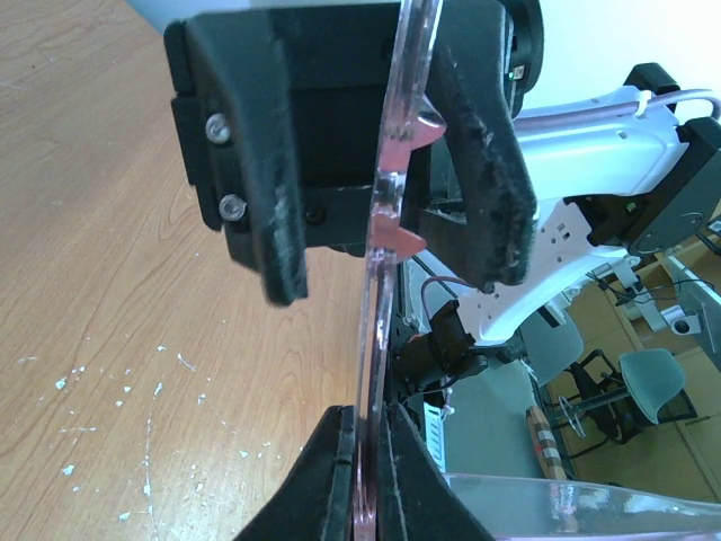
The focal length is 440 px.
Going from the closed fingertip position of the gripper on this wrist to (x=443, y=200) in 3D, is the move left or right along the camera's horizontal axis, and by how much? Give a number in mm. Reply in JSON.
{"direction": "right", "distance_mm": 23}

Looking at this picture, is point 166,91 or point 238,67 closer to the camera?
point 238,67

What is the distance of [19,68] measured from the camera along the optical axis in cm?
39.3

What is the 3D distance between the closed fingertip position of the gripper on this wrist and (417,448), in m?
0.025

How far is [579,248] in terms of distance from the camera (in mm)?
387

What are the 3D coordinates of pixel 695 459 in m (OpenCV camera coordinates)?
(1.975, 1.091, 2.543)

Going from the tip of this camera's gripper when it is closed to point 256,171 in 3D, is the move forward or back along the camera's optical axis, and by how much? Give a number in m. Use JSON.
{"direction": "back", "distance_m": 0.029}

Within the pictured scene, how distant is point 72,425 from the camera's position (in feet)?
0.937

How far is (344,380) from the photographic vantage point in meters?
0.523

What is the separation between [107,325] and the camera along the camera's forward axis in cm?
33.7

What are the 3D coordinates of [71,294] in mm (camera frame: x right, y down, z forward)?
(-214, 17, 328)

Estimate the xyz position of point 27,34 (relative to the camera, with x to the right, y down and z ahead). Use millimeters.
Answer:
(-317, -228, 420)

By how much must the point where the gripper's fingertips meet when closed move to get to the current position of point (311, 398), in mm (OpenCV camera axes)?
(-49, 99, 371)

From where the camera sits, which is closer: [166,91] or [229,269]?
[229,269]

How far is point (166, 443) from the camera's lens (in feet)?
1.068

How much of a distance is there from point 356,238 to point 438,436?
537 millimetres

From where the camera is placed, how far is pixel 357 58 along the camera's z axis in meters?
0.118

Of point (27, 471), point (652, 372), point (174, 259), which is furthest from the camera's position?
point (652, 372)

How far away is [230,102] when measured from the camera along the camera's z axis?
8.0 centimetres

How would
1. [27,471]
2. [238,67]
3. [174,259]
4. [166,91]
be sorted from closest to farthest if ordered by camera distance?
[238,67]
[27,471]
[174,259]
[166,91]

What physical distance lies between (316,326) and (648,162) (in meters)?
0.371

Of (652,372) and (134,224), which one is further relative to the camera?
(652,372)

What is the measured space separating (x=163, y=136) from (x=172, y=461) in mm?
350

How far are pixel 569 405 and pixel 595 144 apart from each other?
3.105 meters

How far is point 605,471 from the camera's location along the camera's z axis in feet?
9.091

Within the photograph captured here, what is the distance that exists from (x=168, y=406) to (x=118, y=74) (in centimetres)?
37.8

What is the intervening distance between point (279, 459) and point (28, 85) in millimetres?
405
